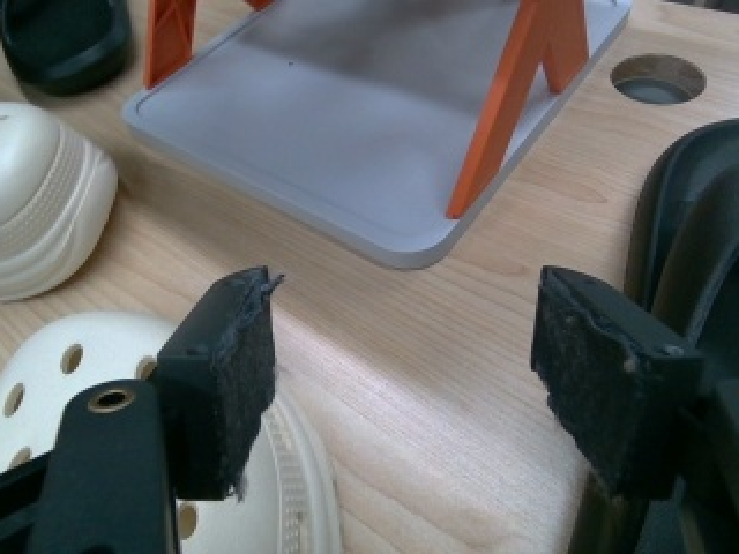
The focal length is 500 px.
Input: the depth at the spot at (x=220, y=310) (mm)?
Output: Approximately 83 mm
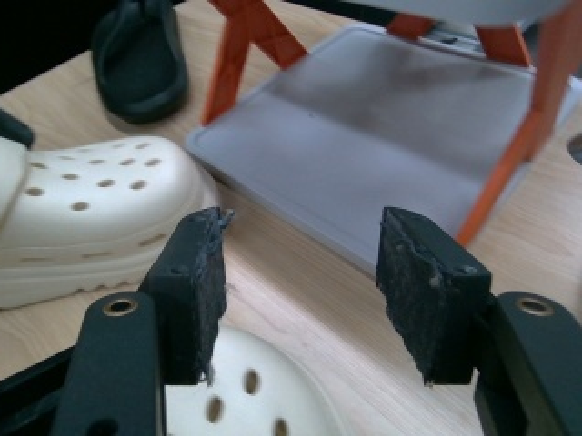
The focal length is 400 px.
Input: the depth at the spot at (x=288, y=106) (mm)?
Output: Approximately 361 mm
